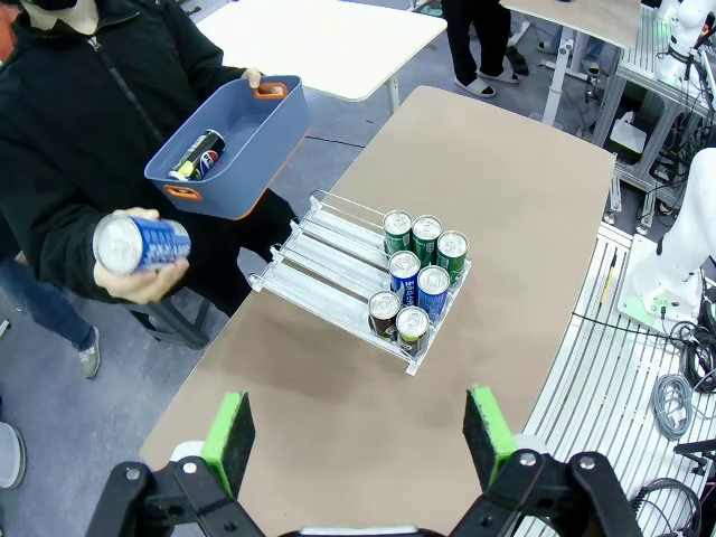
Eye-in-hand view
[request] Going straight to the blue can near 433,279 from the dark can near 205,151, does the wrist move toward the image's left or right side?
[reply] right
[request] Relative to the dark can near 205,151, is steering to the left a move away from or toward it?
[reply] toward
